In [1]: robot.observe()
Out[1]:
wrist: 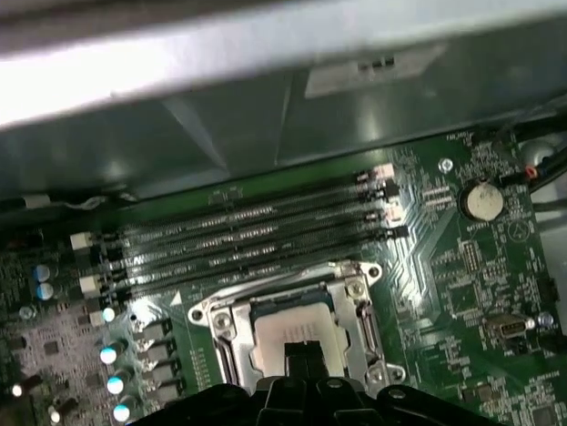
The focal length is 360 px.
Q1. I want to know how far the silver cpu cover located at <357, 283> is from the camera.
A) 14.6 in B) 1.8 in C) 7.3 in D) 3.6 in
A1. C) 7.3 in

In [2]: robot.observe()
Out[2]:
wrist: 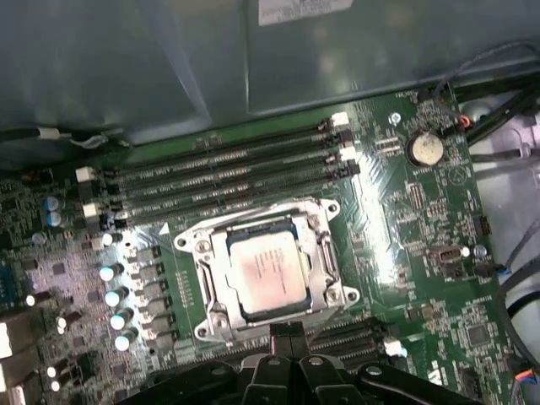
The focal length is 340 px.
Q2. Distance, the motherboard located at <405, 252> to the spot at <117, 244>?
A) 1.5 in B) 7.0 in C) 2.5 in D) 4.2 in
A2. B) 7.0 in

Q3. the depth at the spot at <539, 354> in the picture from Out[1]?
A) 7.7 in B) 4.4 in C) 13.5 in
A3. A) 7.7 in

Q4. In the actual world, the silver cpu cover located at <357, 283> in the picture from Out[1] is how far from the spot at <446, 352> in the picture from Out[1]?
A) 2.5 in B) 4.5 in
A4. A) 2.5 in

